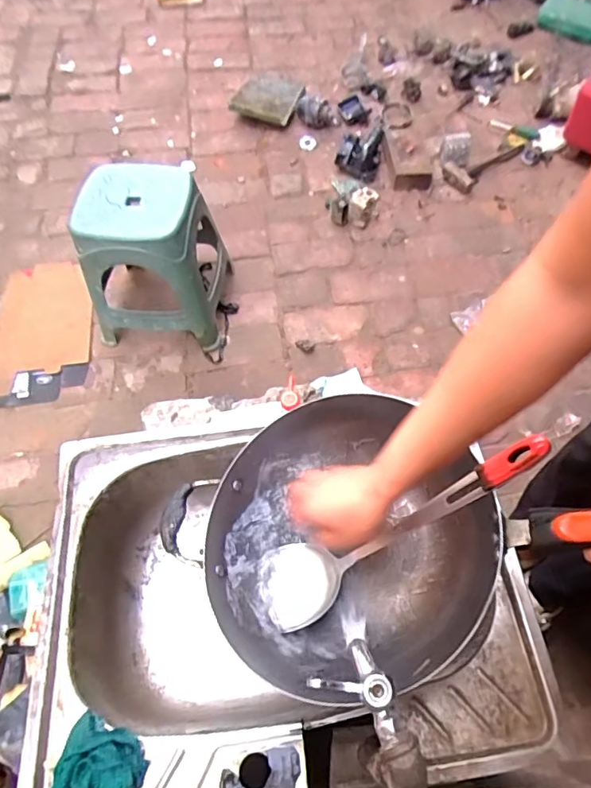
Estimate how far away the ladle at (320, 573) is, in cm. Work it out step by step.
Edges: (272, 623), (535, 435)
True size ~ 33.8 cm
Size in the image = sqrt((535 - 272)**2 + (623 - 435)**2) = 323 px
Focal length ~ 510 px
Distance from the camera = focal length * true size / size in the image = 510 * 33.8 / 323 = 53.4 cm
